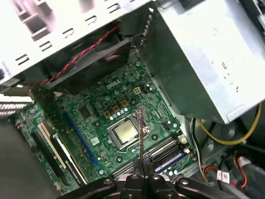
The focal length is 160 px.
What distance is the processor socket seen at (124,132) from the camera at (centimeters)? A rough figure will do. 29 cm
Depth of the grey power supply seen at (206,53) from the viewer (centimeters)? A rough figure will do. 16 cm
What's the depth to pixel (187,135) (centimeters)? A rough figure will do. 31 cm
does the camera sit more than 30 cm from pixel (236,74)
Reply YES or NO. NO
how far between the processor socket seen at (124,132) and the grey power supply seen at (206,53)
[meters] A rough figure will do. 0.19 m
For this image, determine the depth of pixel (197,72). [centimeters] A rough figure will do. 16 cm
